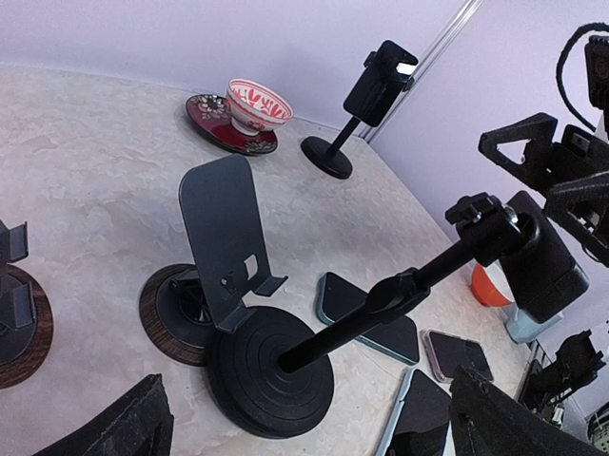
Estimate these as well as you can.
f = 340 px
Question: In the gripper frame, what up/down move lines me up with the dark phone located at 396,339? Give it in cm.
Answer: down by 19.0

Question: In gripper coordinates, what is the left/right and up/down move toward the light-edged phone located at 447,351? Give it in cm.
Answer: right by 19.0, down by 23.7

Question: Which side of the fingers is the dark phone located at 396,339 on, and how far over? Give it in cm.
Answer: right by 10.5

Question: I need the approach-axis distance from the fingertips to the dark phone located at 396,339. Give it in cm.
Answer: 21.0

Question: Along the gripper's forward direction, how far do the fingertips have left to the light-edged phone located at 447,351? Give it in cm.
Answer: 22.6

